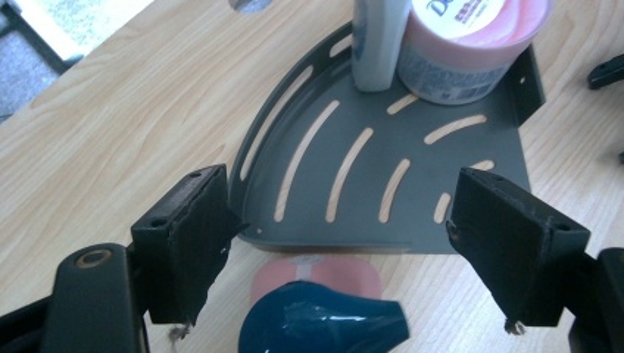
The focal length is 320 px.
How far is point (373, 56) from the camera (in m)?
0.230
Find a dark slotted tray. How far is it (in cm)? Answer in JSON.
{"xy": [299, 141], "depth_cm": 27.0}
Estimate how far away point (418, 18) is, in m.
0.217
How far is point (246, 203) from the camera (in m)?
0.252
